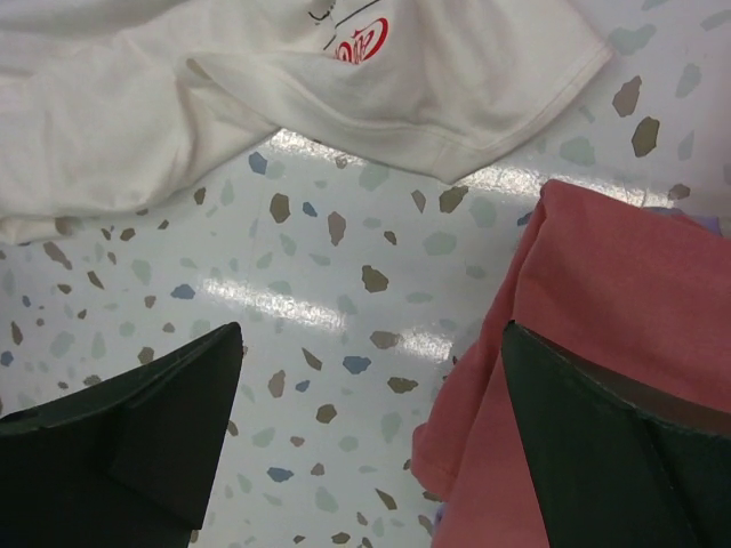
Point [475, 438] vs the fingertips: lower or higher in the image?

Lower.

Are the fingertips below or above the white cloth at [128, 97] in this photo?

Below.

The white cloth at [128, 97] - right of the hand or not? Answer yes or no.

No

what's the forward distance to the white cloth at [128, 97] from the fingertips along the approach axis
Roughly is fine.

Approx. 0.19 m.

